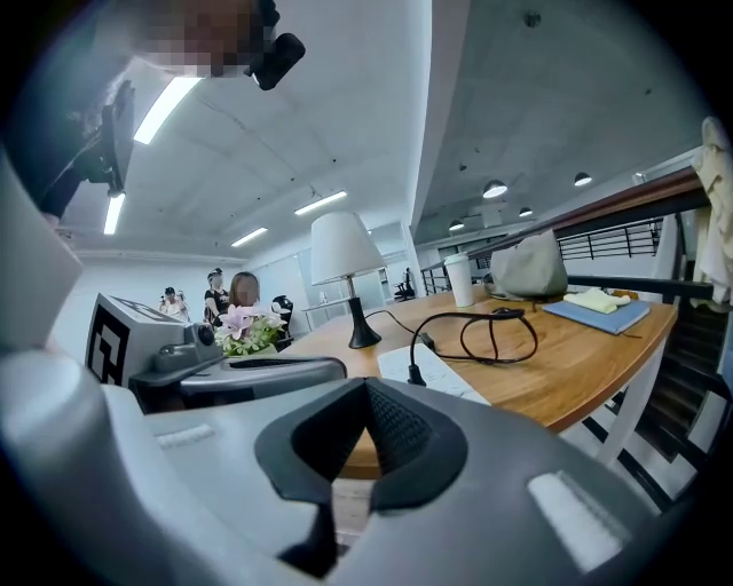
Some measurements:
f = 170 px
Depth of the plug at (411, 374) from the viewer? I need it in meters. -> About 0.15 m.
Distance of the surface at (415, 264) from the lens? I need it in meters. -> About 4.15 m.
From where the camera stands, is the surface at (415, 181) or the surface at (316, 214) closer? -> The surface at (415, 181).
